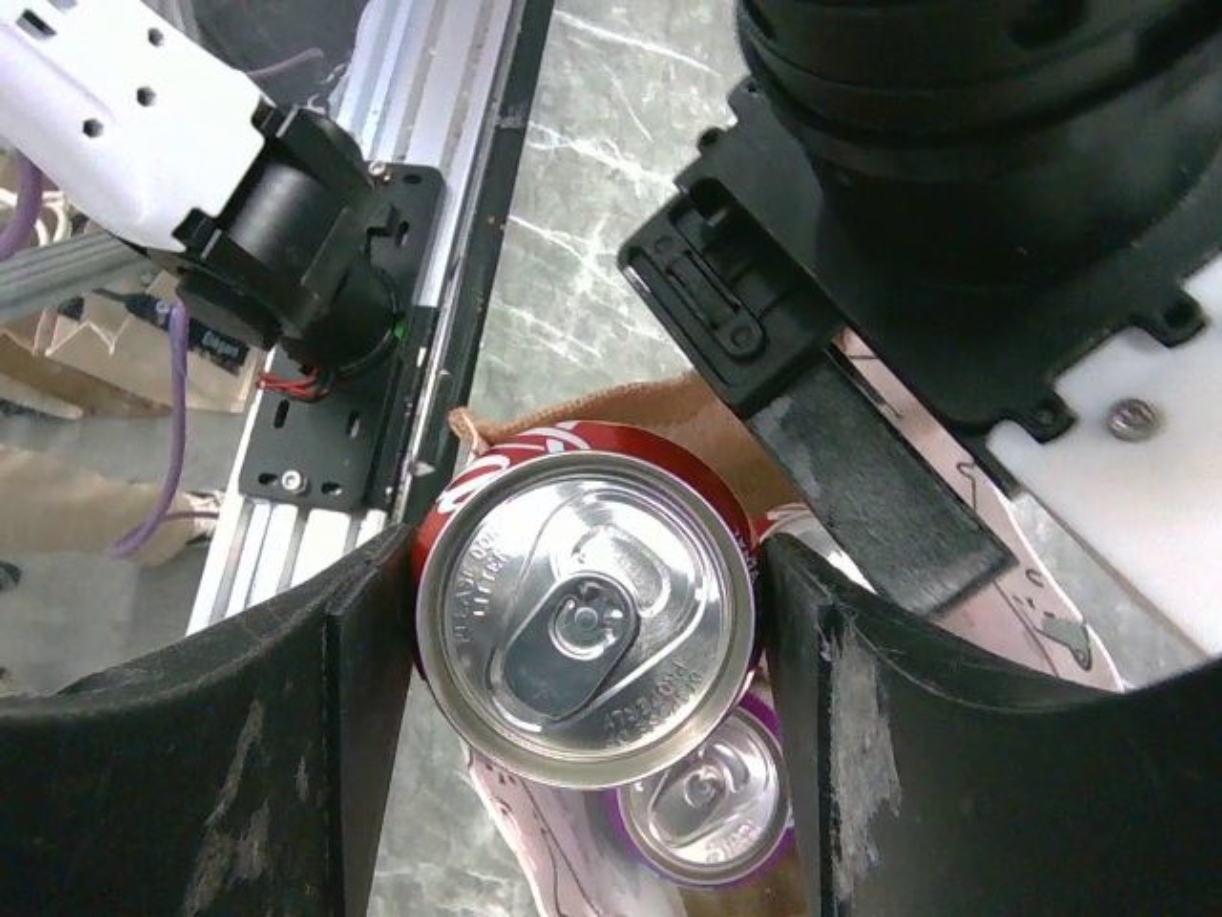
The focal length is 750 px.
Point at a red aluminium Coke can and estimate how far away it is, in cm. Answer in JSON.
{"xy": [583, 558], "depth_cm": 12.3}
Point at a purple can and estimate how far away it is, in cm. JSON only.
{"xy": [707, 822], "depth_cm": 22.2}
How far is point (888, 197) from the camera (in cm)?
9.6
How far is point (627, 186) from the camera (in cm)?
42.2
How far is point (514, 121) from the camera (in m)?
0.442
